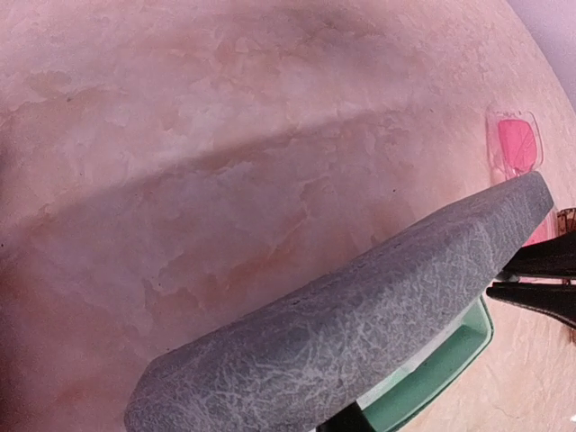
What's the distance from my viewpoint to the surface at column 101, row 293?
11.0 centimetres
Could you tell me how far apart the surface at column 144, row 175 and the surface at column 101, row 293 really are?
5.3 centimetres
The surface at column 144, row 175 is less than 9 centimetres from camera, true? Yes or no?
no
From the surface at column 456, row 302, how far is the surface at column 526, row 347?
21.6 centimetres
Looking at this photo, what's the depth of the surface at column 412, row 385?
14.0 centimetres
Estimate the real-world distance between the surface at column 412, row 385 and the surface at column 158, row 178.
15.9 centimetres
